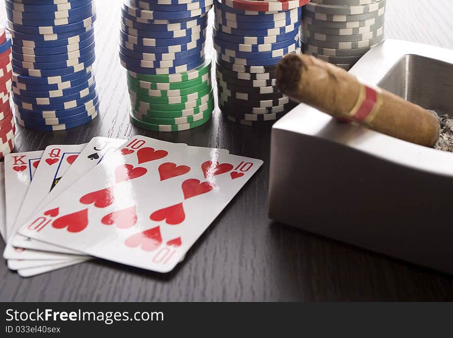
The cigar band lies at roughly 34.5 cm from the camera.
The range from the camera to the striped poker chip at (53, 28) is 42.6 cm.
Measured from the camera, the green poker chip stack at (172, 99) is 44.5 cm away.
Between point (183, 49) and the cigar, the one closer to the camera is the cigar.
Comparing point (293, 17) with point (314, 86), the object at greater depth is point (293, 17).
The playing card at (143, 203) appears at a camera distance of 38.7 cm.
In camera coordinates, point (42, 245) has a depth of 36.3 cm.
